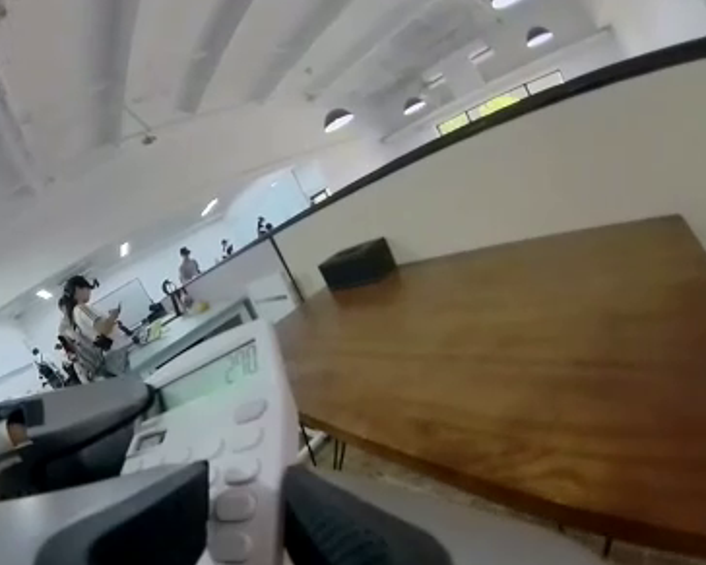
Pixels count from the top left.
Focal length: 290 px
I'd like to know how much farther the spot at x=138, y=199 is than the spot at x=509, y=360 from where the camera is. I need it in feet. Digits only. 11.1
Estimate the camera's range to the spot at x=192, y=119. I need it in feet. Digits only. 13.9
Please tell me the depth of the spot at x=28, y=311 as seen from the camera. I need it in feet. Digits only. 10.6
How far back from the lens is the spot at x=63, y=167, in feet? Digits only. 9.3
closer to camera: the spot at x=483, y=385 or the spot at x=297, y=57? spot at x=483, y=385
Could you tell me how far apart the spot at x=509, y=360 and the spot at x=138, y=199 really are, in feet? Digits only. 16.6
